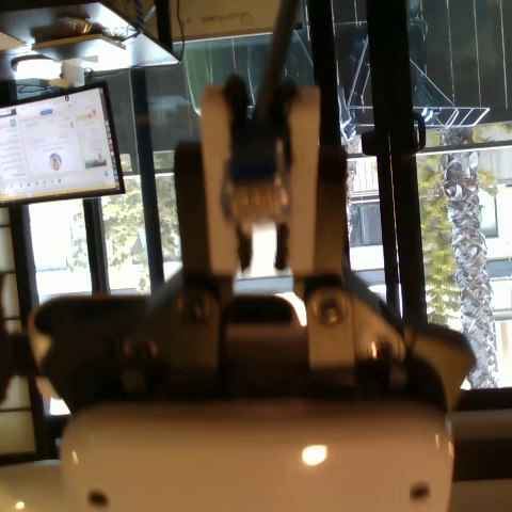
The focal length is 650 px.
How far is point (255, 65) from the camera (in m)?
2.662
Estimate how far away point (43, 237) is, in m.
2.503
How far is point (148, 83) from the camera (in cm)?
256.8
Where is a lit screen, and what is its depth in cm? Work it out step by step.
Location: (59, 144)
Endpoints: (51, 95), (62, 198)
Size in pixels = sqrt((62 - 51)**2 + (198 - 95)**2) = 104 px
True size ~ 30.1 cm
Depth = focal length * true size / size in pixels = 650 * 30.1 / 104 = 188.1 cm
